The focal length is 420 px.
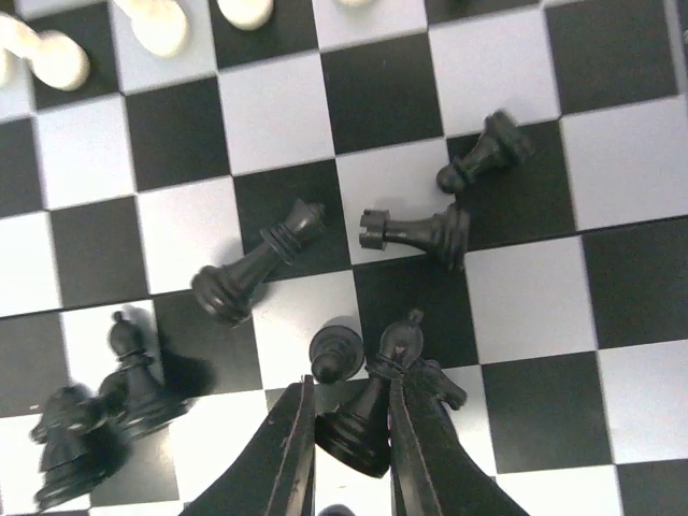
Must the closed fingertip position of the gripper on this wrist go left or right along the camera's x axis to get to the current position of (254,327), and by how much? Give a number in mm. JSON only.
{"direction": "left", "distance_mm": 28}

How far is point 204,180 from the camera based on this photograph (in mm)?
127

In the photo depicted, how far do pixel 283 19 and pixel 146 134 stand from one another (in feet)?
0.177

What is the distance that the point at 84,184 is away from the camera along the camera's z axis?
132mm

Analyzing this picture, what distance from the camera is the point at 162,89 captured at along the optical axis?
128 mm

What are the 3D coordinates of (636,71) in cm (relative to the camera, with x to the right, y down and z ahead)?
(8.0, -5.1, 11.2)

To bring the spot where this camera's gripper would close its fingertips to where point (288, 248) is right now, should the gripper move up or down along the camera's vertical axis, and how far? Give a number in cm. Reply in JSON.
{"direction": "up", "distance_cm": 3.6}

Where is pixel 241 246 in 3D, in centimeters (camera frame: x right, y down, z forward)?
(-2.9, -0.4, 12.5)

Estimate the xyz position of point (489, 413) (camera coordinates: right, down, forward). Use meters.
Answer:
(0.042, 0.043, 0.117)

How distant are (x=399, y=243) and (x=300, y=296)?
33 mm

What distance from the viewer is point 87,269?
0.132 m

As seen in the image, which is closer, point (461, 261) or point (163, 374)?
point (461, 261)

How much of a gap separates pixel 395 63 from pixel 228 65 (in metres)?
0.050

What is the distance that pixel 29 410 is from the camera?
0.443ft

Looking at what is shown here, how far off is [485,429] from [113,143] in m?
0.140

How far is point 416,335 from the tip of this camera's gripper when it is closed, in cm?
2.3

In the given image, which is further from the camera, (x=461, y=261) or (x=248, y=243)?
(x=248, y=243)

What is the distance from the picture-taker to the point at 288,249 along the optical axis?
0.113 m

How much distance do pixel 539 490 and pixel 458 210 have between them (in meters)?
0.082

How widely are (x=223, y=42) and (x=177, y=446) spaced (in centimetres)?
12.4

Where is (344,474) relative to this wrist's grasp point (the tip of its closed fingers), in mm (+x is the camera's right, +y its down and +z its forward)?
(-1, 30, 27)

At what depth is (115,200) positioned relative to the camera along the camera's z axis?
13.1 centimetres

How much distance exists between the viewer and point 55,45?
0.407 feet

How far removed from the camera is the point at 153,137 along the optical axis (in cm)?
12.9
